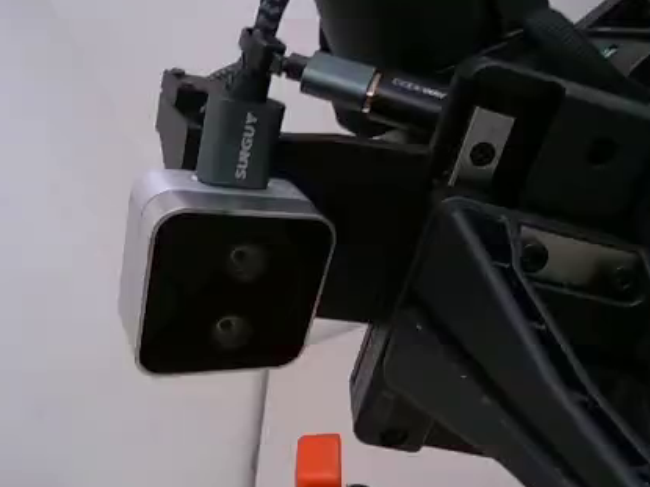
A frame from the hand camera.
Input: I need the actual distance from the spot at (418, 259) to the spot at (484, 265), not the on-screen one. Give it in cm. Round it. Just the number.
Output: 2
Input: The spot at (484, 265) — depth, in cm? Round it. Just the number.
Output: 12
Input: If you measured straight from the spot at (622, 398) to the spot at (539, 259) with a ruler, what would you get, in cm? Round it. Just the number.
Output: 3
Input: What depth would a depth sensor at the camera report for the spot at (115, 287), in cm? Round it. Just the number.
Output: 70
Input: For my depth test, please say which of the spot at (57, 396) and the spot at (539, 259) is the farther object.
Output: spot at (57, 396)
